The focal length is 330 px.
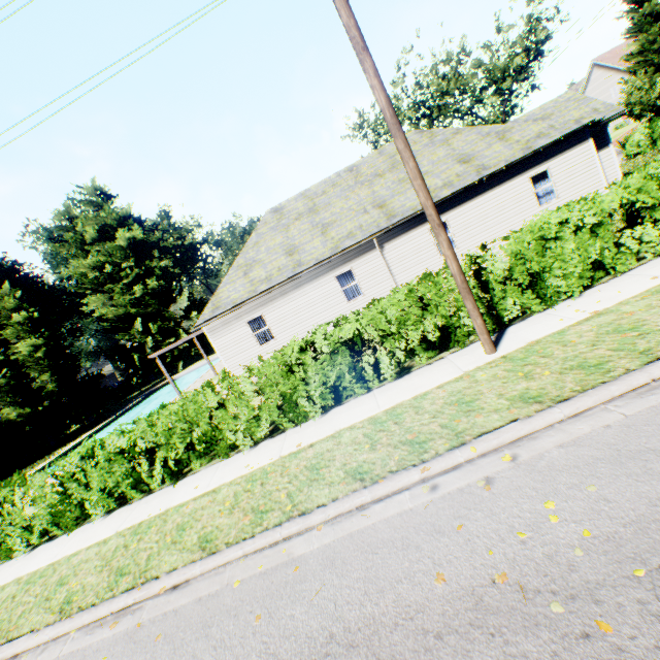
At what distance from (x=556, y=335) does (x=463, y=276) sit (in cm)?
192

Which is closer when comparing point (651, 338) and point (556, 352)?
point (651, 338)

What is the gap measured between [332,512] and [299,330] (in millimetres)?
12629

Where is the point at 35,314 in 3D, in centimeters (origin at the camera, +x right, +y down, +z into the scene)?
(-3042, -165, 3409)

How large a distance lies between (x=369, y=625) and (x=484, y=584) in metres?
1.09

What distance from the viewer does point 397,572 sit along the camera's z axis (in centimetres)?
333

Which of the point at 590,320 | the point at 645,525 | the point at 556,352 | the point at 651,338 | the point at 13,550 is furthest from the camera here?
the point at 13,550

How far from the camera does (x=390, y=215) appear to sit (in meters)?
15.9

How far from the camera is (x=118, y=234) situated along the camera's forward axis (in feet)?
125

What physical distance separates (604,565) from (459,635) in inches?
49.6

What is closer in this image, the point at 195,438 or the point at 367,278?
the point at 195,438

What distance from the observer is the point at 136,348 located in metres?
40.7

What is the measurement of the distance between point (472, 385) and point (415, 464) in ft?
6.46

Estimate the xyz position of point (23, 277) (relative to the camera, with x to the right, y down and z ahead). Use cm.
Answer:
(-4184, -710, 4500)

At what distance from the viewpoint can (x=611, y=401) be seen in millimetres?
4070

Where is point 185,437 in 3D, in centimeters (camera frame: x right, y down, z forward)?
(-352, 262, 801)

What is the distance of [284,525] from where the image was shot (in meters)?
4.66

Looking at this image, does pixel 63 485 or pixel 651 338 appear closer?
pixel 651 338

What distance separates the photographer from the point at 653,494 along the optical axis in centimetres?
288

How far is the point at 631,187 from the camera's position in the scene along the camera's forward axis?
6715mm

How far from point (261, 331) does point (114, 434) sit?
9.17 metres

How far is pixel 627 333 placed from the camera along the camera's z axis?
4961 mm

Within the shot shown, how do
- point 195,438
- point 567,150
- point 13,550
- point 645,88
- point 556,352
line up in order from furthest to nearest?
point 645,88 → point 567,150 → point 13,550 → point 195,438 → point 556,352
